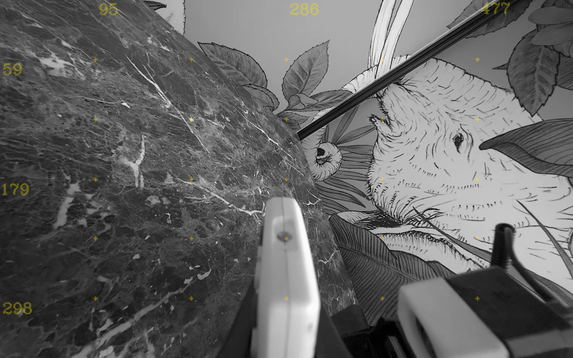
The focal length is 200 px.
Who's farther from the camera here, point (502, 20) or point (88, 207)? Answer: point (502, 20)
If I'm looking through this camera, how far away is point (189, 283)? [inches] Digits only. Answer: 8.9
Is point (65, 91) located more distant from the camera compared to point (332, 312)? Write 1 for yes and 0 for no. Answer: 0
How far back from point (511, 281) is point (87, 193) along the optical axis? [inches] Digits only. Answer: 3.9
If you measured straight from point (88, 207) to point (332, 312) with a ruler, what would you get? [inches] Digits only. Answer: 19.5
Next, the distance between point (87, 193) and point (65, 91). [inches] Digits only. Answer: 4.2
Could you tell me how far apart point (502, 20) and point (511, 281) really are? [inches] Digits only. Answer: 38.3
